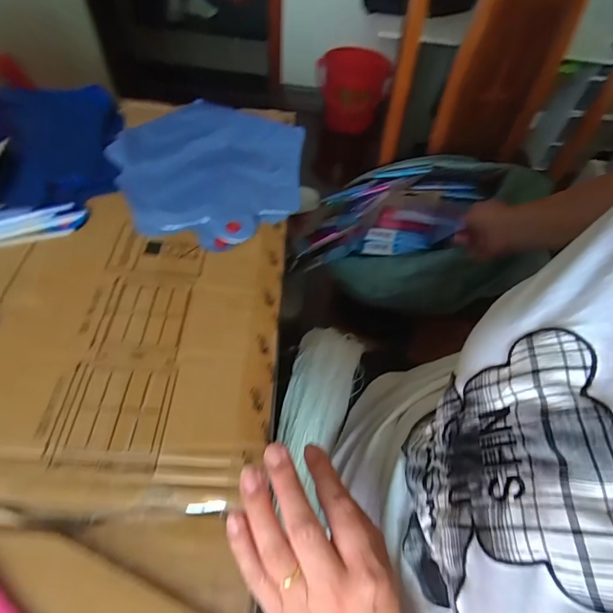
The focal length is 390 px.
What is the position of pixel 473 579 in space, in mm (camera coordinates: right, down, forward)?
(78, 128, 181)

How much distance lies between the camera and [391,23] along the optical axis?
5.160 ft

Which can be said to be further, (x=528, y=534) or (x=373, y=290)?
(x=373, y=290)

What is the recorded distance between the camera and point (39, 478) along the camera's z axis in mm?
270

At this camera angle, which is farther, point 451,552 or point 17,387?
point 17,387

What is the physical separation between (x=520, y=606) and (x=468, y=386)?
0.099m

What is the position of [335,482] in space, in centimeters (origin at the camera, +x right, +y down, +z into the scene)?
(1.8, 11.0, 24.1)

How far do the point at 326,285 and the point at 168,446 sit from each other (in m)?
0.522

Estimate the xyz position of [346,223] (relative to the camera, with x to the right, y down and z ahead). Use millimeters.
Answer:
(80, -166, 769)

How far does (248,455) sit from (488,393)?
7.00 inches

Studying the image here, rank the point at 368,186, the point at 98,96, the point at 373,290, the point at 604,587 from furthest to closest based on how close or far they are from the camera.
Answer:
the point at 368,186
the point at 373,290
the point at 98,96
the point at 604,587

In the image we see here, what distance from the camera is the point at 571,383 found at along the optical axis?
0.586ft

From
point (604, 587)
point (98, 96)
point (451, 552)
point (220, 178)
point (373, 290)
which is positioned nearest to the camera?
point (604, 587)

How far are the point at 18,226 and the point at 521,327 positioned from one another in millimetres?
454

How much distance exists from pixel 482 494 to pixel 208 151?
18.28 inches

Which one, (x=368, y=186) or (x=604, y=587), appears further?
(x=368, y=186)

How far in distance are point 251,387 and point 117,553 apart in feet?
0.459

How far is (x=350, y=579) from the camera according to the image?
0.214 meters

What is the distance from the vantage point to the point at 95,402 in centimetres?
30.2

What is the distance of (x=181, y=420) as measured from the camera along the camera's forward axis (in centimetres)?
30.2

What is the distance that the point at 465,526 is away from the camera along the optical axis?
0.638 ft

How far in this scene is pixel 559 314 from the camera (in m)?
0.197

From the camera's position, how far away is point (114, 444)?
28.7 centimetres
